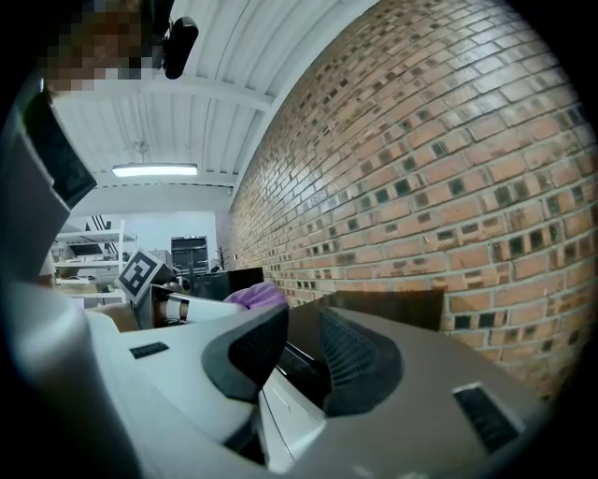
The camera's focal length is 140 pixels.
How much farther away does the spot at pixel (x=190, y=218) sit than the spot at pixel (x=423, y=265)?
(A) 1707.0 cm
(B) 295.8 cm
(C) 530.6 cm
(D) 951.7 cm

(B) 295.8 cm

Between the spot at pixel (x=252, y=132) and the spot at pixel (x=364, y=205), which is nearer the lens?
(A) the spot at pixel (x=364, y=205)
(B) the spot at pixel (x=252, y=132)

(A) the spot at pixel (x=364, y=205)

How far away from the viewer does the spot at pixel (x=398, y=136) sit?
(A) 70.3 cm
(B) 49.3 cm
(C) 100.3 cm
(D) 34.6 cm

(D) 34.6 cm

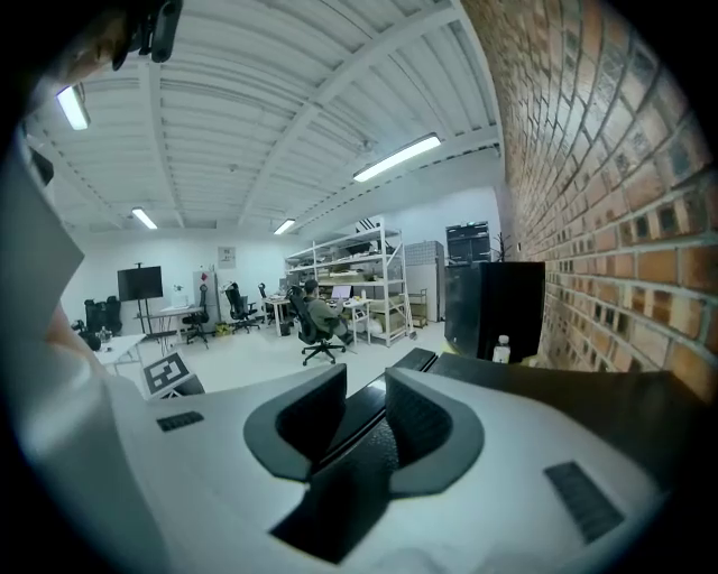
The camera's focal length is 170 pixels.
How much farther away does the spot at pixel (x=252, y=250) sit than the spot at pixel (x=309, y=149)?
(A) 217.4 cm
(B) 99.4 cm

(A) 217.4 cm

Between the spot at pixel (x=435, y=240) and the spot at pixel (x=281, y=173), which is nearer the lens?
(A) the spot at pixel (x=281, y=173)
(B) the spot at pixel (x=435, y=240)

(A) the spot at pixel (x=281, y=173)

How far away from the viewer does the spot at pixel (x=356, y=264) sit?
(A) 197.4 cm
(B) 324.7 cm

(B) 324.7 cm

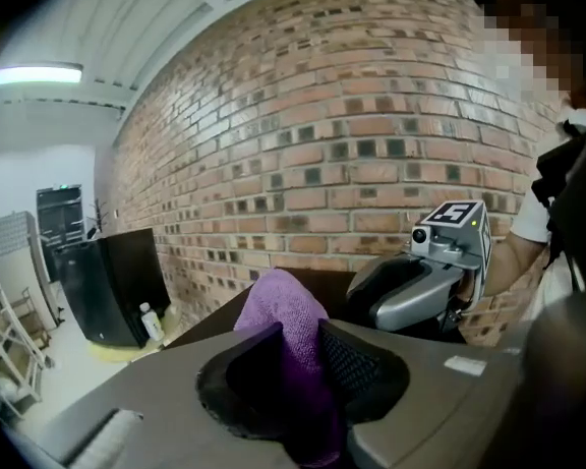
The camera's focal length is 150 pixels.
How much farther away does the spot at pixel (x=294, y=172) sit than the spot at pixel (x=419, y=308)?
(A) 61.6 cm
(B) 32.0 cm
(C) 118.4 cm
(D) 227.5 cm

(B) 32.0 cm

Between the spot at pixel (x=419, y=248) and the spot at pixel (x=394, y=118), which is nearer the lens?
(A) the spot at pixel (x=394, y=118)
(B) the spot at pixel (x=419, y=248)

(B) the spot at pixel (x=419, y=248)

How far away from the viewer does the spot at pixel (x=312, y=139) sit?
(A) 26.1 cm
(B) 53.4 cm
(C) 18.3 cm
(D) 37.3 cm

(D) 37.3 cm

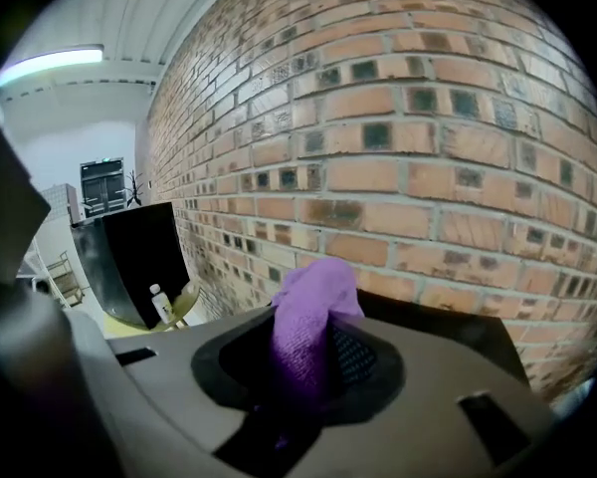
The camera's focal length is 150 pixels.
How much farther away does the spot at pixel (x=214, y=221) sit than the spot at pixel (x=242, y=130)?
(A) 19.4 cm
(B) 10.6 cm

(A) 19.4 cm

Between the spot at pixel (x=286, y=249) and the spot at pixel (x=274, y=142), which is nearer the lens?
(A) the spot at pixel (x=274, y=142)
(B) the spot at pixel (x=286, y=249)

(A) the spot at pixel (x=274, y=142)

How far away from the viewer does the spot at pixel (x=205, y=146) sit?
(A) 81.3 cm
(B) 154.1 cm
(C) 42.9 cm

(C) 42.9 cm

